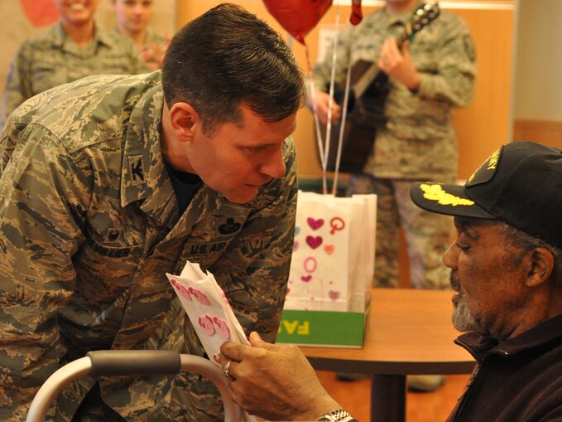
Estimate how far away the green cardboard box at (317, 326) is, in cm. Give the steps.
Opposite edges: (279, 327), (366, 330)
Real size: about 22.4 cm
Size in pixels = sqrt((366 - 279)^2 + (330 - 327)^2) = 87 px
Focal length: about 880 px
Distance = focal length * real size / size in pixels = 880 * 22.4 / 87 = 226.6 cm
